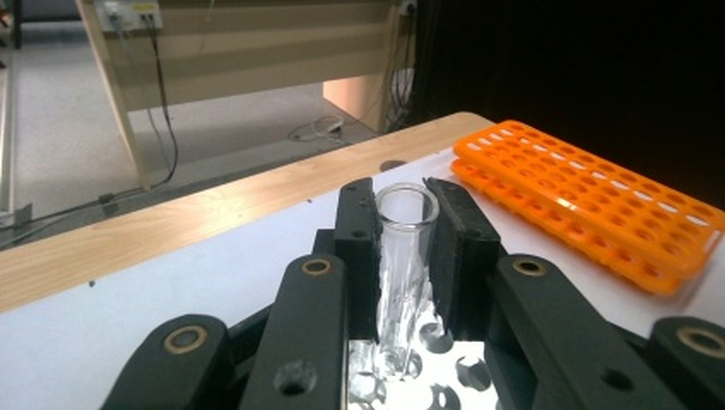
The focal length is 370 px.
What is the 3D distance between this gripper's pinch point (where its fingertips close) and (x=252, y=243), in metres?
0.251

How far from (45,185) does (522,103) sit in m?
1.803

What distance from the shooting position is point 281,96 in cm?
237.3

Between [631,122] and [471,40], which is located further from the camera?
[471,40]

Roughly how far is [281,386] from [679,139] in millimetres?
1179

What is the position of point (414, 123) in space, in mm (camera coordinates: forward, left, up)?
(1554, -219, 342)

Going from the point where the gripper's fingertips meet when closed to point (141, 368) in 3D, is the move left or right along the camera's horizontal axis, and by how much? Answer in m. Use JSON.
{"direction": "left", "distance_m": 0.042}

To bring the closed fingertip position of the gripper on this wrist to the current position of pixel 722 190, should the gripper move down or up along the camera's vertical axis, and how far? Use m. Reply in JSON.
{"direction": "up", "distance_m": 0.037}

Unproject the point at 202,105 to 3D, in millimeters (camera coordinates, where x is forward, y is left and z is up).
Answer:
(2186, 943, 594)

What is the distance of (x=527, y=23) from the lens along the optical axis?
3.744 ft

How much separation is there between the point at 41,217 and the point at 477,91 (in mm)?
1614

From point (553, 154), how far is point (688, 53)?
742 millimetres

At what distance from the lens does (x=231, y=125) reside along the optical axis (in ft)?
6.582

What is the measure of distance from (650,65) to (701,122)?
0.585ft

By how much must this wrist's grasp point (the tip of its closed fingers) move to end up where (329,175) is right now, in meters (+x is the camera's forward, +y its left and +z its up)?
(0.360, 0.052, 0.040)

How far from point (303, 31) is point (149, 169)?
88.2 cm

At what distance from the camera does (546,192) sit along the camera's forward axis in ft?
1.167

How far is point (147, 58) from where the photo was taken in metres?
1.215

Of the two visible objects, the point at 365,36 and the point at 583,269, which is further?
the point at 365,36

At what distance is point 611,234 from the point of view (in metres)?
0.319

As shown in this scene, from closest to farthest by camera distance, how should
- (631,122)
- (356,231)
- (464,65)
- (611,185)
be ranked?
(356,231)
(611,185)
(631,122)
(464,65)

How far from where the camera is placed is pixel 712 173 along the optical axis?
0.872 meters

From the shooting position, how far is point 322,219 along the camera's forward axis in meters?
0.370

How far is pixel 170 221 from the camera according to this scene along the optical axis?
14.84 inches

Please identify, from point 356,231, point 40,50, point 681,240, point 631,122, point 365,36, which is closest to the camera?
point 356,231

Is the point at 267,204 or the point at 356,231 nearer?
the point at 356,231

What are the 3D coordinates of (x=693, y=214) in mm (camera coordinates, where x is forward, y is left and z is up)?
(343, -309, -8)
